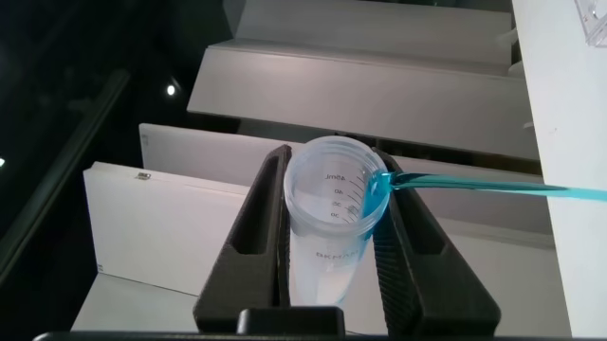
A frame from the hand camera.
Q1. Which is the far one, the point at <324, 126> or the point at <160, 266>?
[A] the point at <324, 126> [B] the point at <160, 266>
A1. A

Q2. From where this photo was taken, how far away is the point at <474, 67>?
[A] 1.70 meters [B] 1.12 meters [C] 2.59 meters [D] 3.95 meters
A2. A

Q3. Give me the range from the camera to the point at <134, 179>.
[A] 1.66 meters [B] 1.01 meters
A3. B

